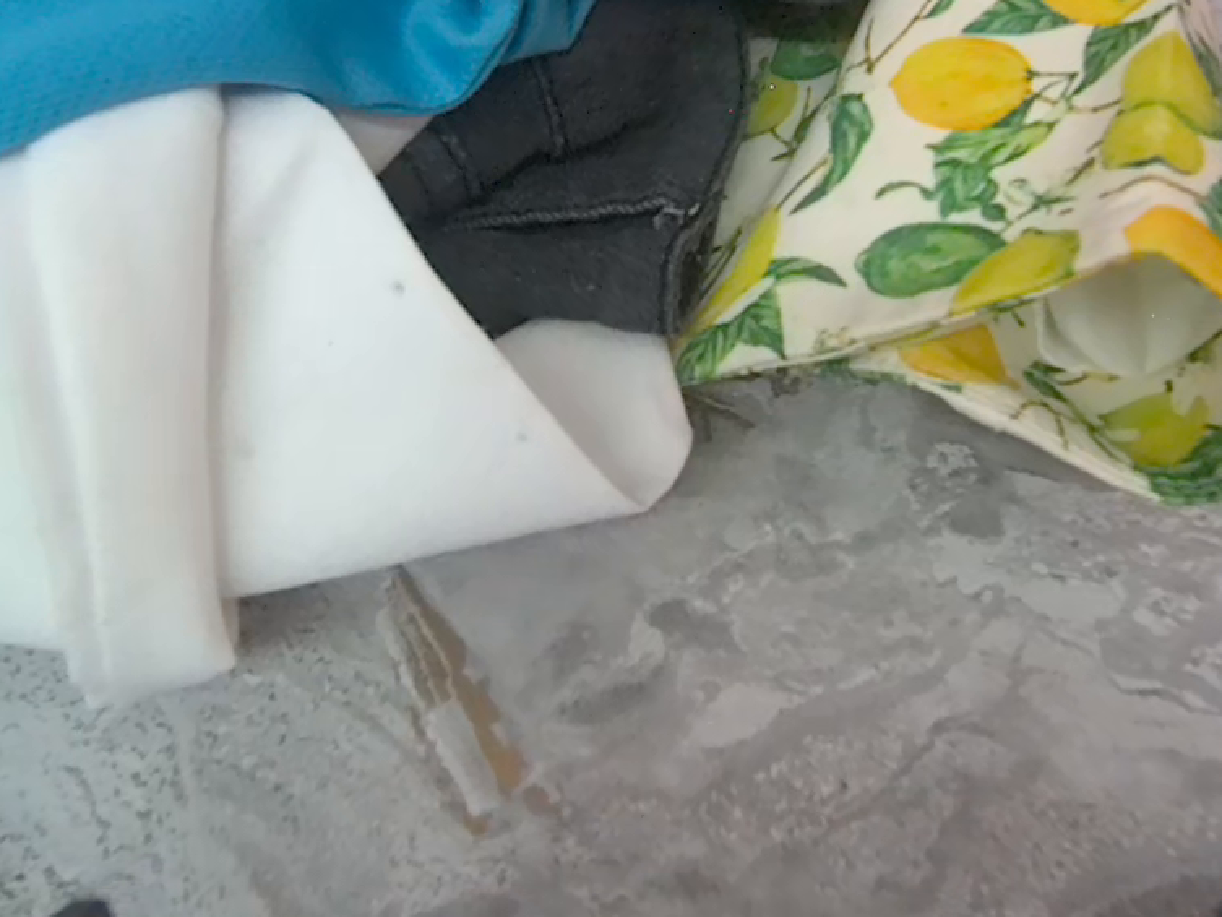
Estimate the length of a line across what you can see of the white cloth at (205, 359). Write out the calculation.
Actual span ≈ 7.0 cm
Edge pixels: (110, 111), (293, 585)
Apparent span = √((293 − 110)² + (585 − 111)²) = 508 px
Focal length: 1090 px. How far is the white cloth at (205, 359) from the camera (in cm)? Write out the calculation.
Distance from the camera = focal length × actual span ÷ apparent span = 1090 × 7.0 ÷ 508 = 15.0 cm
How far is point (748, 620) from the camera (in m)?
0.19
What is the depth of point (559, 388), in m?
0.19
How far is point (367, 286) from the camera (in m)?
0.16
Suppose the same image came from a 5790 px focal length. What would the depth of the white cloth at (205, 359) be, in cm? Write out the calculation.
Distance from the camera = focal length × actual span ÷ apparent span = 5790 × 7.0 ÷ 508 = 79.8 cm
